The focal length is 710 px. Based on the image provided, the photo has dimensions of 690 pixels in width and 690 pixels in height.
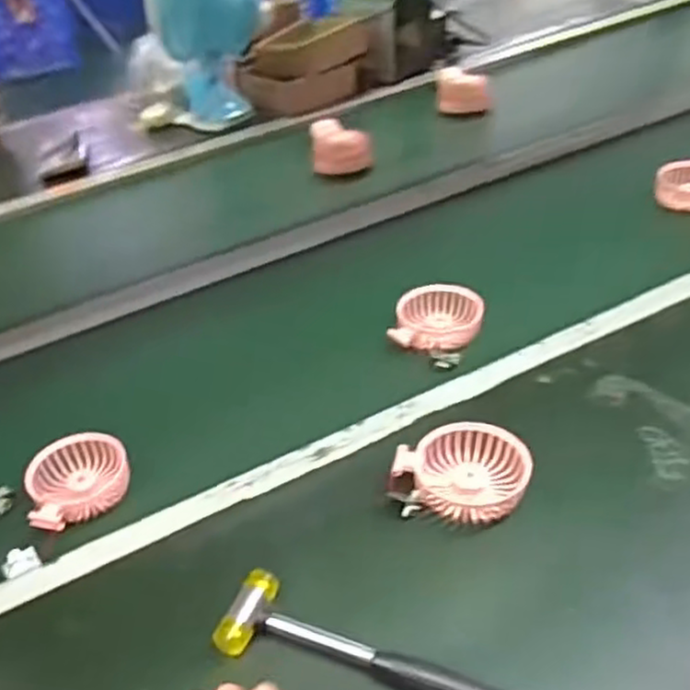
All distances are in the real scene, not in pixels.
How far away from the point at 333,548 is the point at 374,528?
0.126 ft

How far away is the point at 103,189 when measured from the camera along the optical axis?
4.134ft

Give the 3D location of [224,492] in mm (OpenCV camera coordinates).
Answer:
(-107, 132, 606)

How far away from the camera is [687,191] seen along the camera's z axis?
3.272 ft

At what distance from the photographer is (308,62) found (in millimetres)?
1398

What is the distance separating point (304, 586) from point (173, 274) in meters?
0.552

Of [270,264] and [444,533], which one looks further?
[270,264]

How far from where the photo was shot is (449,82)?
4.428 feet

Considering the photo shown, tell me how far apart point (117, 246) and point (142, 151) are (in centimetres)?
16.8

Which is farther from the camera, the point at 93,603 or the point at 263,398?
the point at 263,398

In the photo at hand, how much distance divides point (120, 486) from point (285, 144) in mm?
888

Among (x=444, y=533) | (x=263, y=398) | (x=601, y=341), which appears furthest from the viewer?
(x=263, y=398)

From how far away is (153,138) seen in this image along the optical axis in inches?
53.33

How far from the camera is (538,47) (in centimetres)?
152.6

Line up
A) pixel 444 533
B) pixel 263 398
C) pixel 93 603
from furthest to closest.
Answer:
pixel 263 398, pixel 444 533, pixel 93 603

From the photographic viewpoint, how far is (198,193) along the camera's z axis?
1.356m

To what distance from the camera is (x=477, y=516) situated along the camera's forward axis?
0.552 metres

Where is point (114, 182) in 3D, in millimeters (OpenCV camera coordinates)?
(-393, -261, 1269)

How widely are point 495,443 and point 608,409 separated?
0.135 m

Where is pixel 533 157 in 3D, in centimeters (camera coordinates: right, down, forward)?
(28.6, -27.1, 119.2)

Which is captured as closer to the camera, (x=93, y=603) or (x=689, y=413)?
(x=93, y=603)

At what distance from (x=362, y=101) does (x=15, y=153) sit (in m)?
0.651

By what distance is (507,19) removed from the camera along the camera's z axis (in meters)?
1.966
